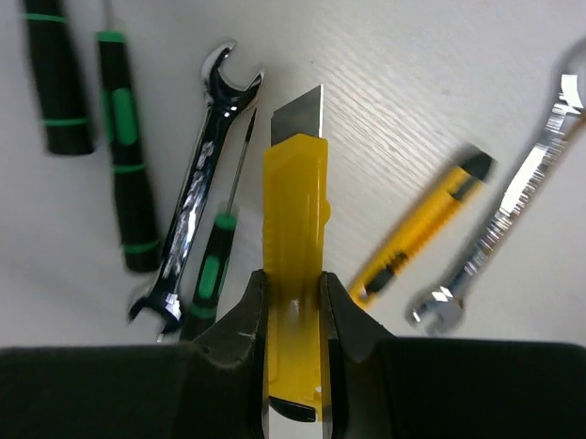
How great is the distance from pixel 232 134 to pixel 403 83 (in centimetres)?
7.5

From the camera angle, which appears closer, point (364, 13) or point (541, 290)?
point (364, 13)

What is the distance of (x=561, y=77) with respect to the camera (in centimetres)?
15.2

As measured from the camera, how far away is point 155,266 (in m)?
0.177

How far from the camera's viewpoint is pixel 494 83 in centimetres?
15.3

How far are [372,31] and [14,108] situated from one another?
0.489 ft

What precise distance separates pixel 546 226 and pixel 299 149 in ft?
0.473

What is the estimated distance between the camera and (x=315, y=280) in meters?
0.130

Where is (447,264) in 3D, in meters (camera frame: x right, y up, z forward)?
(0.080, -0.023, 0.189)

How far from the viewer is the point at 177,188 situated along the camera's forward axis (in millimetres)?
168

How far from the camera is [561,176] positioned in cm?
17.1

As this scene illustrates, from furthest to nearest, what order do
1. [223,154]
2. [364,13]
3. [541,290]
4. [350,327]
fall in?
[541,290]
[223,154]
[364,13]
[350,327]

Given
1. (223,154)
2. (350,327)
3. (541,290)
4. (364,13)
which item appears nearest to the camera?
(350,327)

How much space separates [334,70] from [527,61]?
0.080 m

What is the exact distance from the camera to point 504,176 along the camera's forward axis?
17.0 cm

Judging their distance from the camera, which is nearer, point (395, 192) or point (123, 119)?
point (123, 119)

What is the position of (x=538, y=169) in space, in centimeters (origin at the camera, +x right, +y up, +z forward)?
(11.5, 2.3, 16.9)

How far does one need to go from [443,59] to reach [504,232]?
0.091m

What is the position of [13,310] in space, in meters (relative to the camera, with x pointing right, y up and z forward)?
(-0.147, -0.048, 0.196)

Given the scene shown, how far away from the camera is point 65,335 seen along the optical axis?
0.203m

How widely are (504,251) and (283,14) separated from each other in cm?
15.4

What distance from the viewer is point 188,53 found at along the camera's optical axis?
0.146 meters

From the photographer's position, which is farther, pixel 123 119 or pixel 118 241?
pixel 118 241
